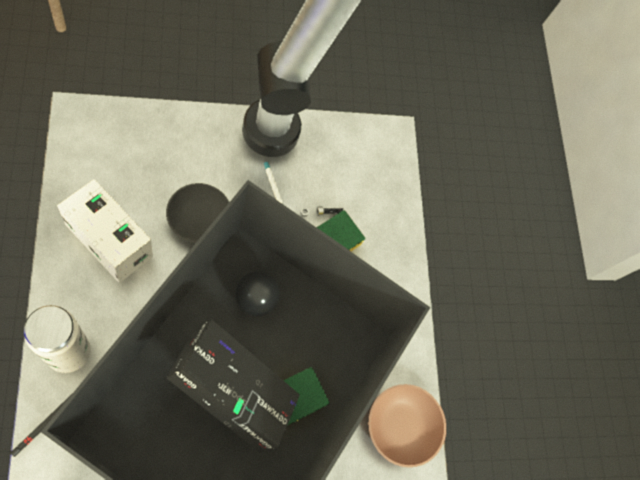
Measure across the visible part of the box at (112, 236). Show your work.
Actual span ≈ 13.9 cm
Edge pixels: (73, 194), (140, 266)
Span in pixels = sqrt((140 - 73)^2 + (266 - 194)^2) = 98 px
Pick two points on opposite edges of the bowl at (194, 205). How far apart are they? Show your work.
Actual span ≈ 9.3 cm
Edge pixels: (173, 231), (211, 185)
Span in pixels = sqrt((211 - 173)^2 + (231 - 185)^2) = 60 px
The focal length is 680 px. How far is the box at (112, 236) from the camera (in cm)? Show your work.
Depth = focal length * actual span / span in pixels = 680 * 13.9 / 98 = 96.4 cm
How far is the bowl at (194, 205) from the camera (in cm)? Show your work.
Depth = focal length * actual span / span in pixels = 680 * 9.3 / 60 = 105.4 cm
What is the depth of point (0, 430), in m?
1.55
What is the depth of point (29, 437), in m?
0.91
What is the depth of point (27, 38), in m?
1.90
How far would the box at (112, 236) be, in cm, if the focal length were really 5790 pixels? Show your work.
Depth = focal length * actual span / span in pixels = 5790 * 13.9 / 98 = 821.2 cm
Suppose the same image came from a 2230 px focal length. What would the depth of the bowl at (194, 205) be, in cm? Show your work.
Depth = focal length * actual span / span in pixels = 2230 * 9.3 / 60 = 345.6 cm
